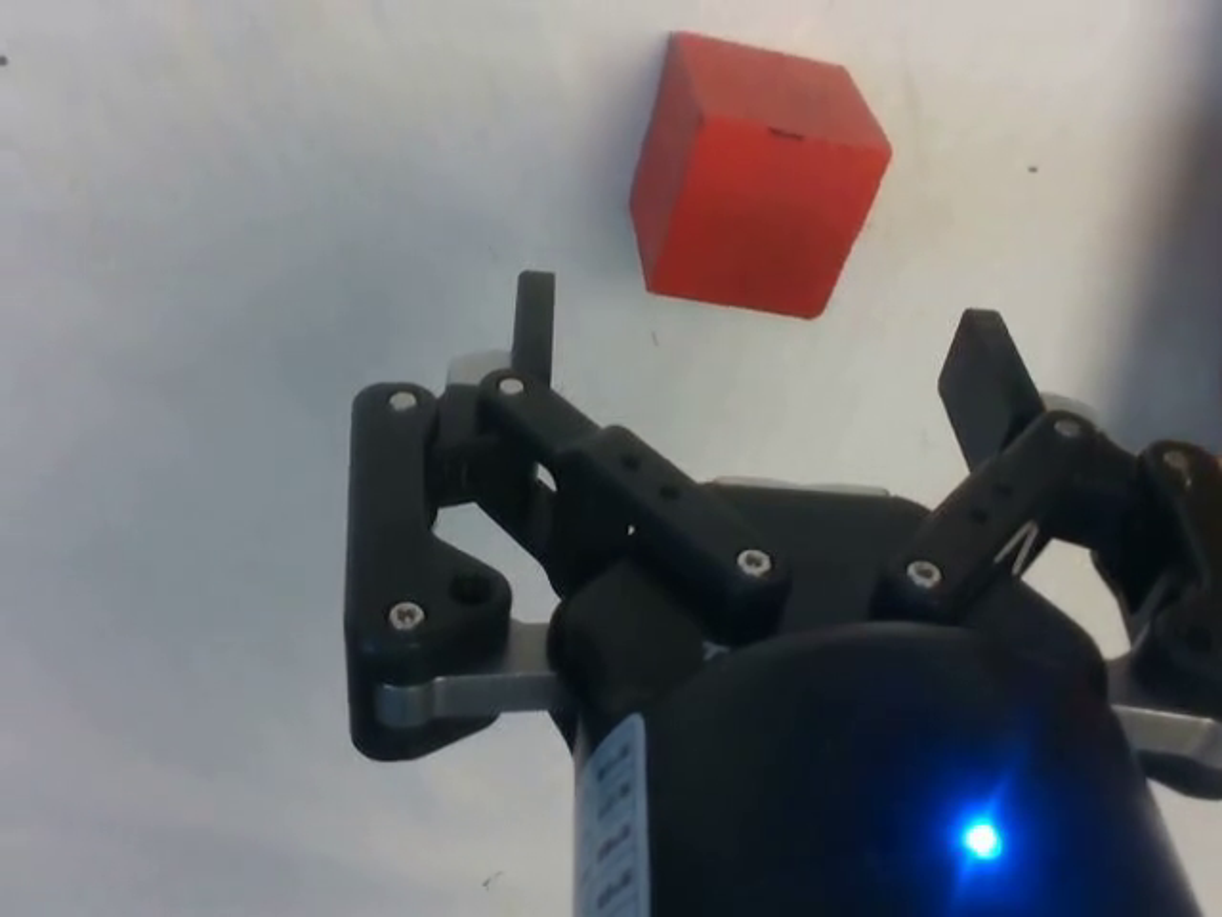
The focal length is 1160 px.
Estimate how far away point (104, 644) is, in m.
0.435
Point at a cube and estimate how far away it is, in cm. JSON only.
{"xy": [758, 172], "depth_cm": 27.5}
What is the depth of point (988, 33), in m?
0.313
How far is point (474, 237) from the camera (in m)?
0.338
